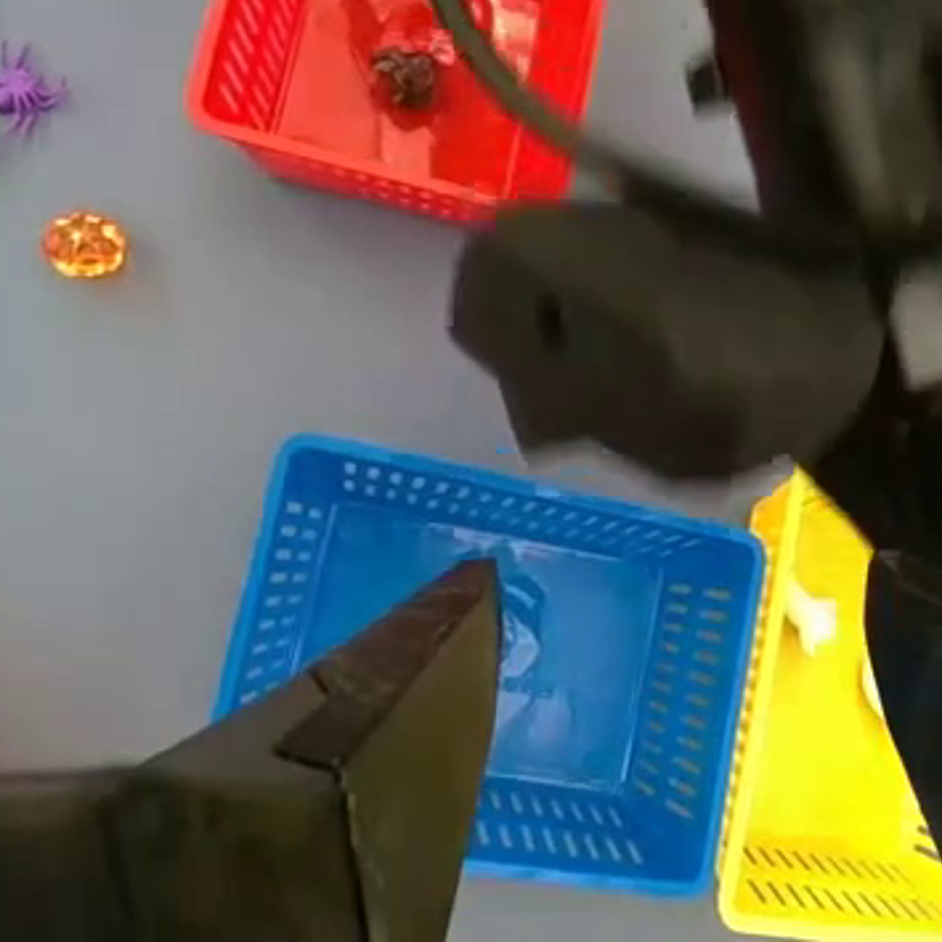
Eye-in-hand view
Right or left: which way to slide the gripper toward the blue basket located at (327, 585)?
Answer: Left
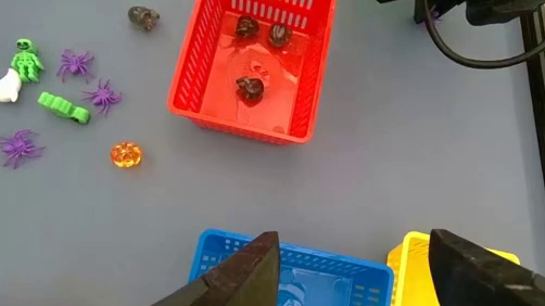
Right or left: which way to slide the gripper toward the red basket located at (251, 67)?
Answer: Left
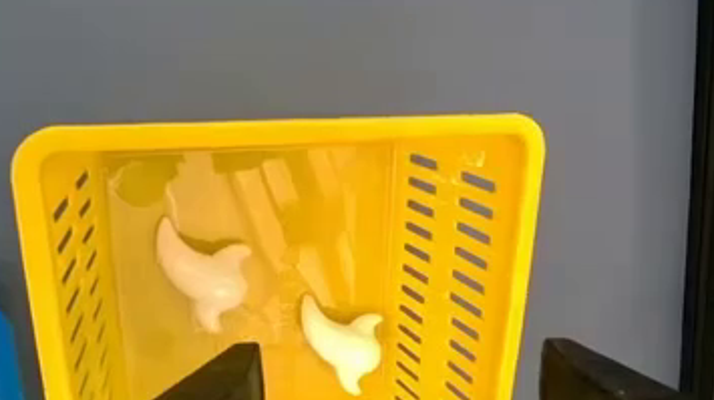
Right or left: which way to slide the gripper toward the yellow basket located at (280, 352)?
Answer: Left
